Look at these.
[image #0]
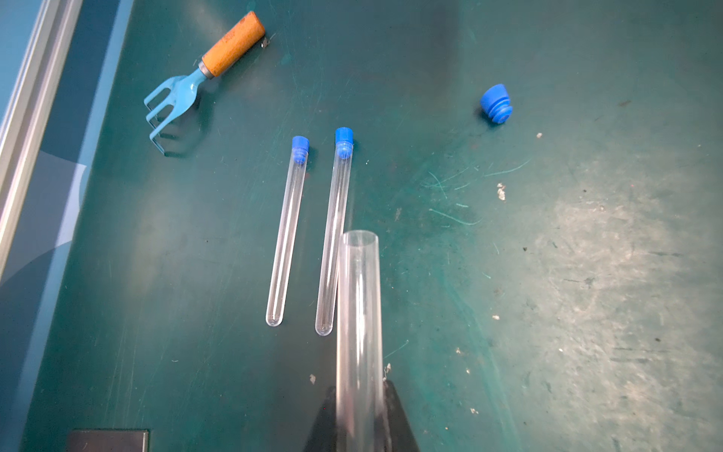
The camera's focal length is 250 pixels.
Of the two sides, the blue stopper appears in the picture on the right.
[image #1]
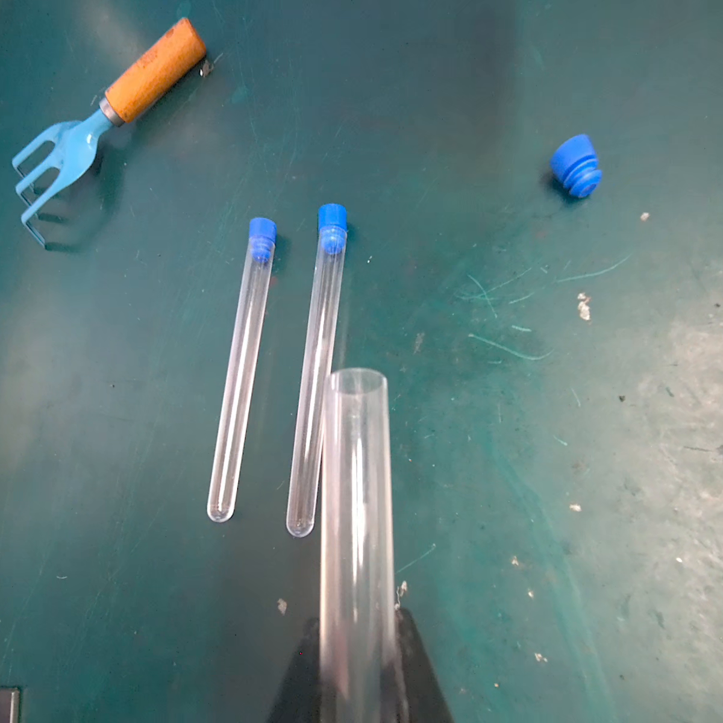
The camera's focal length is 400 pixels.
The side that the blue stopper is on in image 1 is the right.
